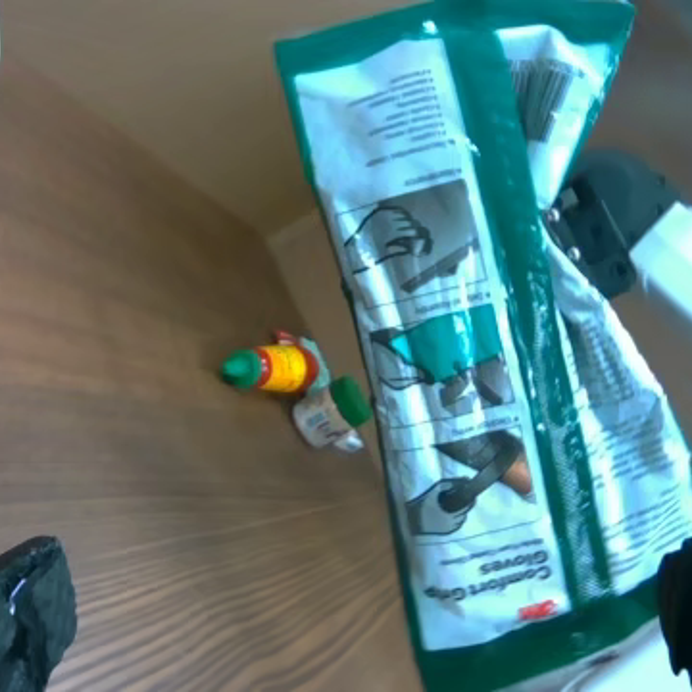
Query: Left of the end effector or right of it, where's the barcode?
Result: right
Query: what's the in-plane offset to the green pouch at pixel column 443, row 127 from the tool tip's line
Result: 2.6cm to the right / 4.3cm up
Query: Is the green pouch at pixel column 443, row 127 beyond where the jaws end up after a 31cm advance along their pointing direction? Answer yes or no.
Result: no
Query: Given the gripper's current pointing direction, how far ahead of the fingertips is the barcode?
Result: around 18.4cm
